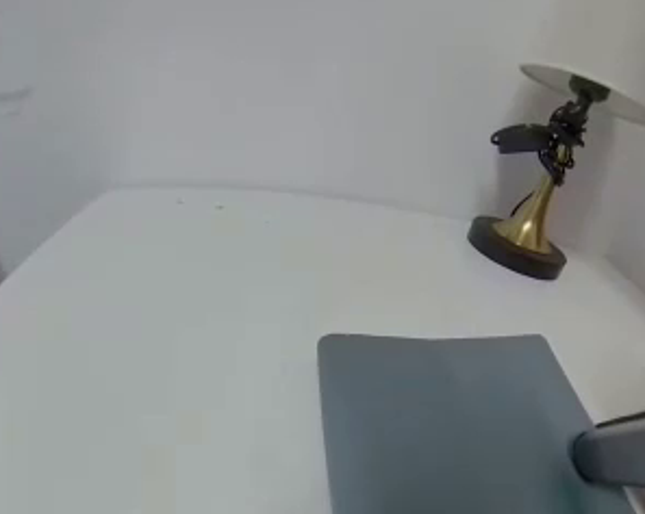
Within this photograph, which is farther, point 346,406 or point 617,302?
point 617,302

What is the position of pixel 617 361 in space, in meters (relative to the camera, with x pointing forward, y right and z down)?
(0.216, 0.269, 0.075)

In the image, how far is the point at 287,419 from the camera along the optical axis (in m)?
0.143

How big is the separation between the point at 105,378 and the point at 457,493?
7.38 inches

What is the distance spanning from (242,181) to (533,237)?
0.377m

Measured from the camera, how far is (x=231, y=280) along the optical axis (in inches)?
9.96

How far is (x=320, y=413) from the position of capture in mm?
147

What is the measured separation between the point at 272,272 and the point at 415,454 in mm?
186

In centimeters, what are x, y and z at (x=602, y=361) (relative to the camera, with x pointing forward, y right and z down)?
(21.3, 24.4, 7.4)

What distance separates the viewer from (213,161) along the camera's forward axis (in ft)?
1.475

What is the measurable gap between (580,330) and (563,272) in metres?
0.160

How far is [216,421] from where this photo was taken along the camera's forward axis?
5.49 inches

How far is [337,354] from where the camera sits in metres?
0.171

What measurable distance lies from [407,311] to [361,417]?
12.1 cm

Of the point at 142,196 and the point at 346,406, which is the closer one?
the point at 346,406

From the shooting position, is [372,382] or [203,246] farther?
[203,246]

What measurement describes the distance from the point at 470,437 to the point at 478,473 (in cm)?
1.8

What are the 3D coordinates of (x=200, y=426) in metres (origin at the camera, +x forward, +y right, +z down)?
(0.137, -0.060, 0.074)

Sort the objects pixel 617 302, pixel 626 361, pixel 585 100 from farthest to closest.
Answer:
pixel 617 302 → pixel 585 100 → pixel 626 361

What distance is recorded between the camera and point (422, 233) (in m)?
0.396

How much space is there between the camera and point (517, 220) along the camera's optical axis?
376mm

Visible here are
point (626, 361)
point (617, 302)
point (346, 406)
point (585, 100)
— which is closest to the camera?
point (346, 406)

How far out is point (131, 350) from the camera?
180 millimetres
